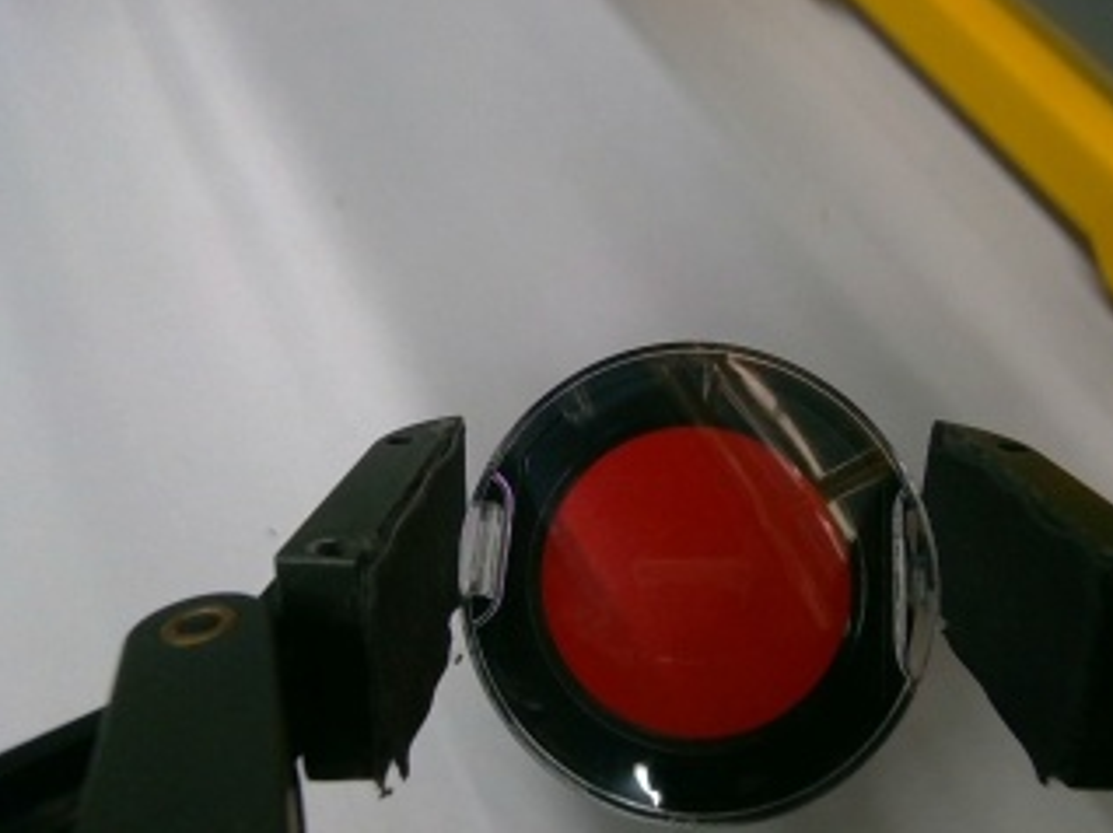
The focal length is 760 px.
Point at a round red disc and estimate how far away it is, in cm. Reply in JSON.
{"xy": [694, 579], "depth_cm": 8.4}
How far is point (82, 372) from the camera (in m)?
0.158
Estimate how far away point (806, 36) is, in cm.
17.8
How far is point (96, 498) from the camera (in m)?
0.148
